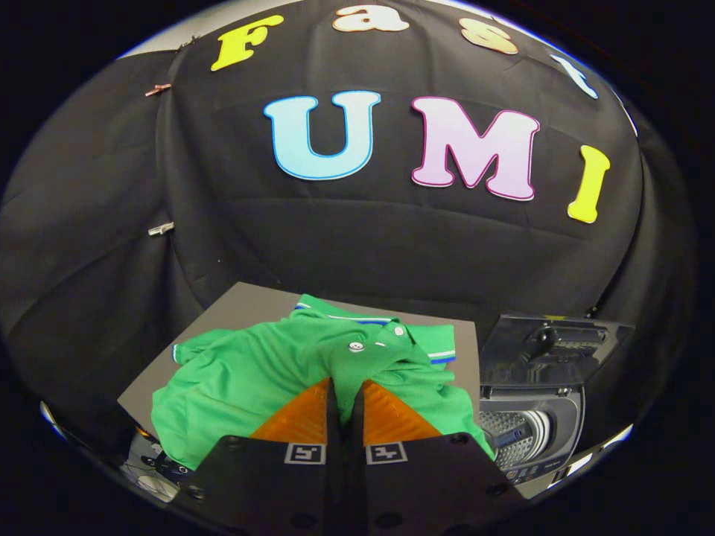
Between the desk at <238, 298> and pixel <297, 179>, which is further from where the shot was taken? -> pixel <297, 179>
Pixel <417, 275> vs pixel <392, 128>: how much deeper into the scene is the first? No need to be exact. -> I'd say 0.24 m.
Compared with pixel <482, 293>, is pixel <395, 170> farther from the camera? Return a boolean. -> False
Is pixel <386, 174> farther from the camera than pixel <171, 244>, or is it the other way around? -> Pixel <171, 244>, it's more distant.
how far is it the desk at <238, 298> to pixel <482, 293>
No need to be exact. -> Estimated: 0.76 m.
If I drew a straight line from pixel <392, 128> to pixel <395, 170>, how long would it be? No need to be exact. -> ~0.14 m
